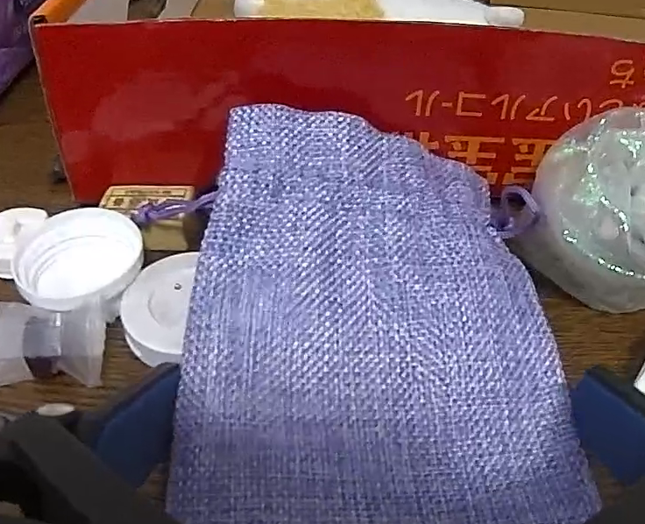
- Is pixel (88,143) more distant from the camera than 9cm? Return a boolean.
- true
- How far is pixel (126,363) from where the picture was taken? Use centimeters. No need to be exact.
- Around 17cm.
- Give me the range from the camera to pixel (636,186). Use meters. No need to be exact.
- Depth: 0.16m.
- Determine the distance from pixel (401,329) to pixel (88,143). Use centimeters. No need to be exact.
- It comes to 12cm.
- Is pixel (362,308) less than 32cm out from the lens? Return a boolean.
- true
